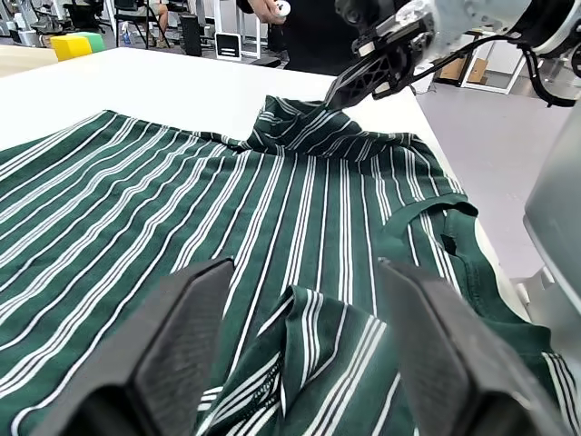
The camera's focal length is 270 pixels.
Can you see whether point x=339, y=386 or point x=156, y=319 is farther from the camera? Point x=339, y=386.
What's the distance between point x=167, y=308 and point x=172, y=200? Around 21.4 cm.
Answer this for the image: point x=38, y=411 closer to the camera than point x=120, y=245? Yes.
